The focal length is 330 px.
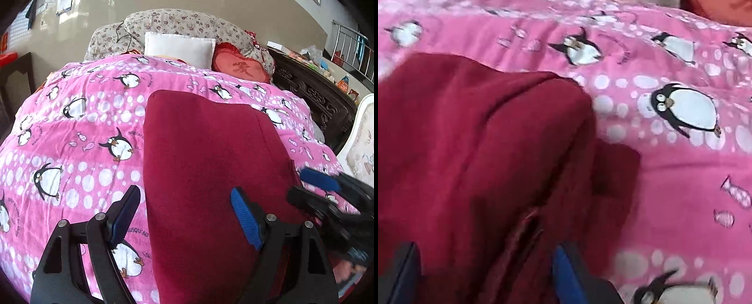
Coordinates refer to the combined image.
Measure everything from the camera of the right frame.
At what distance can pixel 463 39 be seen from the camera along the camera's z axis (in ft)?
0.991

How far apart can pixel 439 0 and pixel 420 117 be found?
0.265 metres

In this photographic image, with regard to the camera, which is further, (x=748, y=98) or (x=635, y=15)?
(x=635, y=15)

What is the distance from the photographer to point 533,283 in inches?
4.73

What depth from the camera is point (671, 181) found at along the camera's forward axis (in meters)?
0.205

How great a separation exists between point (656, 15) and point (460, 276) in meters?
0.392

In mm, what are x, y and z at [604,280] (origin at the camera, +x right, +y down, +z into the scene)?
(13, 39, 96)

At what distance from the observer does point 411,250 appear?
98 mm

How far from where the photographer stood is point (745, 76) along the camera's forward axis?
32.1cm

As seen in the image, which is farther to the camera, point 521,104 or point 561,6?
point 561,6

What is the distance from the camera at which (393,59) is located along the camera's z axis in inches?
11.87

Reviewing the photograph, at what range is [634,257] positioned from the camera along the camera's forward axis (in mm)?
179

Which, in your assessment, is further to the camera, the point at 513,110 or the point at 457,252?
the point at 513,110

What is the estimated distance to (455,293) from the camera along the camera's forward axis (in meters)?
0.106

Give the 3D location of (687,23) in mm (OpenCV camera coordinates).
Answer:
(170, -167, 399)

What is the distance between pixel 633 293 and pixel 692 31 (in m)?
0.329
